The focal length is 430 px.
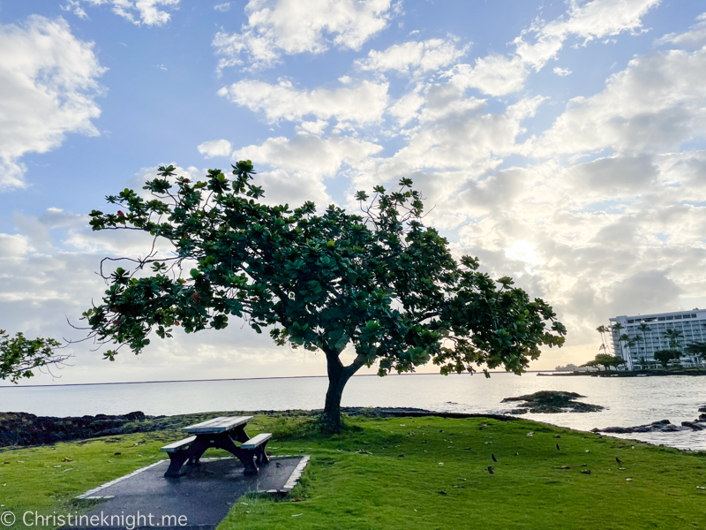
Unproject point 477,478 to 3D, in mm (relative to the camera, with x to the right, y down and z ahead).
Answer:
(2740, 4677, 9375)

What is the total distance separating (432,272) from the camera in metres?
16.3

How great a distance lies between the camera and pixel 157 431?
21.9 metres

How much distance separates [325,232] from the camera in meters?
15.6

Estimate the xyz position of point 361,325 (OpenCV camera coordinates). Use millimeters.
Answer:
(208, 1497, 10578)

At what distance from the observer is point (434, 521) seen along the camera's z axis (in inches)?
259

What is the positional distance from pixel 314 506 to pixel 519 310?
373 inches

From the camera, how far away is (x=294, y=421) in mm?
20531

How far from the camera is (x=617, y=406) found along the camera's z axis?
4178 cm

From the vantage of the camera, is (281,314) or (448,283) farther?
(448,283)

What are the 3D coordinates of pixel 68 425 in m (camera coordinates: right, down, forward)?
(-18.88, 10.63, 28.34)

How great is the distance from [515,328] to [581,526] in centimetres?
666

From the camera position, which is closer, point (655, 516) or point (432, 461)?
point (655, 516)

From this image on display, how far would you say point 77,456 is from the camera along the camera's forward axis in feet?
46.5

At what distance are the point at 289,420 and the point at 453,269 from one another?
1172 cm

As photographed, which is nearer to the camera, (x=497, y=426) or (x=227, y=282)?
(x=227, y=282)

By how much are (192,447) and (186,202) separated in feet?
24.8

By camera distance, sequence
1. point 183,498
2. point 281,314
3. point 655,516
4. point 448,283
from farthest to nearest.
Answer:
point 448,283
point 281,314
point 183,498
point 655,516

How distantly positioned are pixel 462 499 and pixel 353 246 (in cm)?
753

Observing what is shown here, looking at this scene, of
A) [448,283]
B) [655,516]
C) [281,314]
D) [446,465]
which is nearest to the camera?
[655,516]

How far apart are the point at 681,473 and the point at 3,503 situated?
14.1 m

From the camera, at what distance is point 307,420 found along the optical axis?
827 inches

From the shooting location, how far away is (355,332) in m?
11.1
